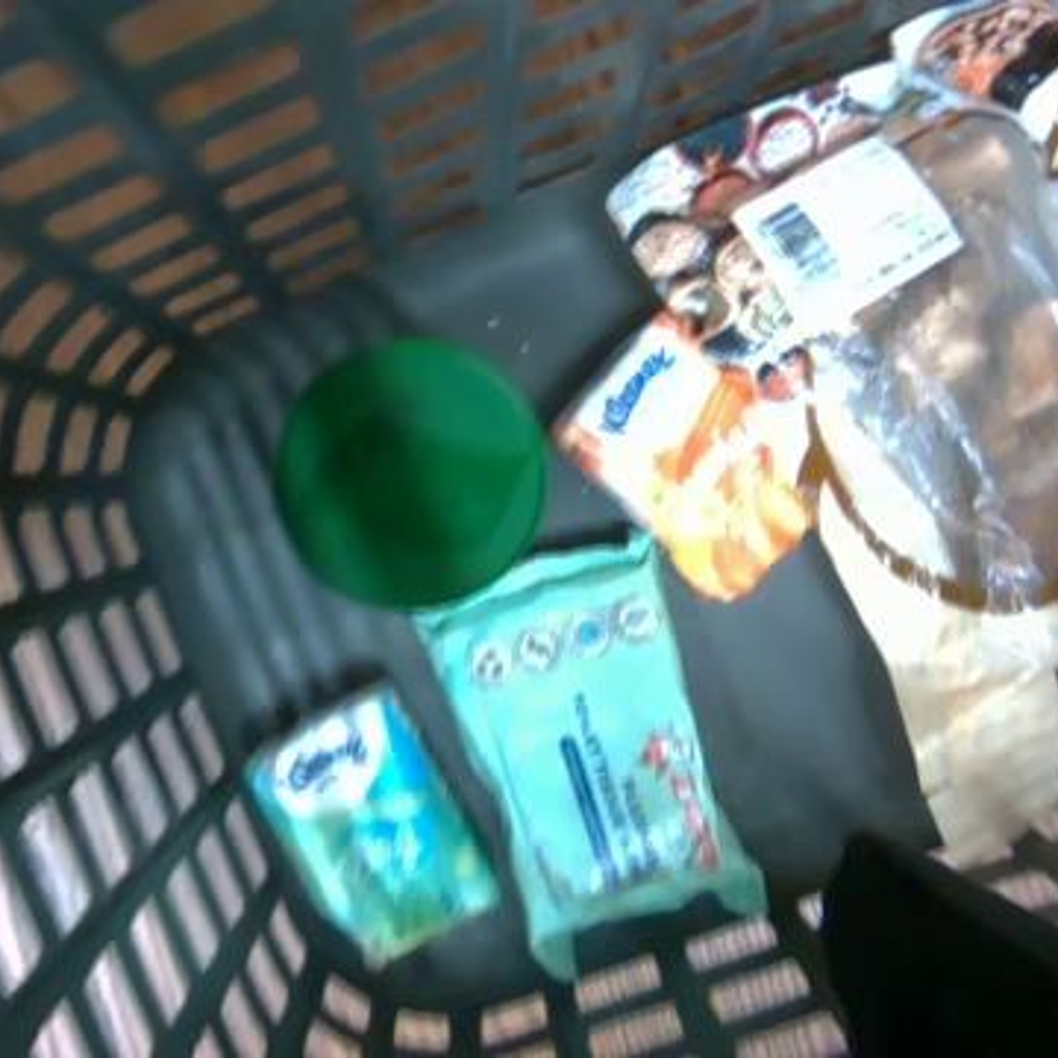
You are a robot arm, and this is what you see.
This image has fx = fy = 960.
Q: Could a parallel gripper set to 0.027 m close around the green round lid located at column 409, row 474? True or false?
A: False.
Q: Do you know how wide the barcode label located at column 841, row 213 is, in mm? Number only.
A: 50
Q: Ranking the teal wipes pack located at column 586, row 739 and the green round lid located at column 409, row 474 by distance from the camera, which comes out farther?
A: teal wipes pack
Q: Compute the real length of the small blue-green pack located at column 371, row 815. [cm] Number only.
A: 7.6
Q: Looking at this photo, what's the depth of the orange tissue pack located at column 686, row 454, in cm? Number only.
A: 27.3
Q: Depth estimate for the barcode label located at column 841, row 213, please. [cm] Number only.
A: 25.4
